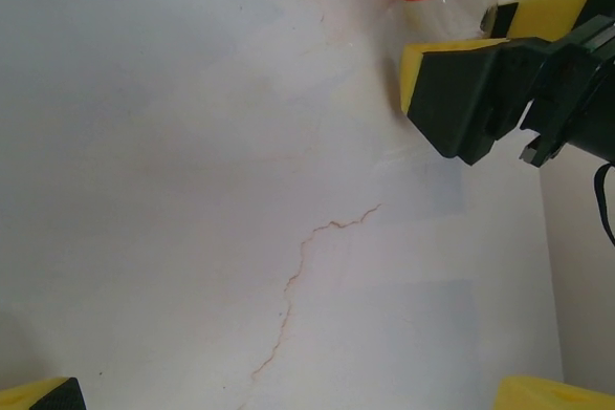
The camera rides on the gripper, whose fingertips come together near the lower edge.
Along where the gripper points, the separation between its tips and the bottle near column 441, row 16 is 0.26 m.
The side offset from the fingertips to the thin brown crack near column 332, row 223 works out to 0.02 m right.
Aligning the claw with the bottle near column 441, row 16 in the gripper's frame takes 0.11 m right and 0.09 m up.
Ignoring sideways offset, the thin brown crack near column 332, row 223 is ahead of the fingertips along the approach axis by 0.11 m.
